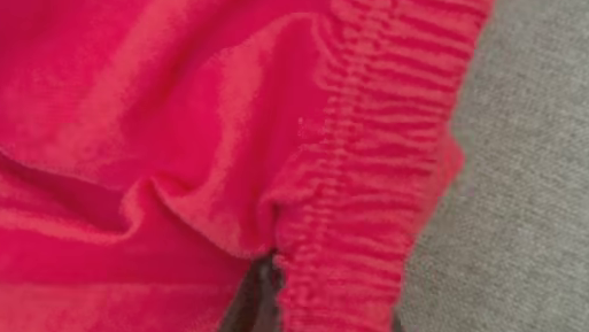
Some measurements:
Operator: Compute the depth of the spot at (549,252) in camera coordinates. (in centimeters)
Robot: 12.0 centimetres
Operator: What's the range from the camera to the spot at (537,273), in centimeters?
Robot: 11.9 centimetres
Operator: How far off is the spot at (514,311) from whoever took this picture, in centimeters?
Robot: 11.8 centimetres
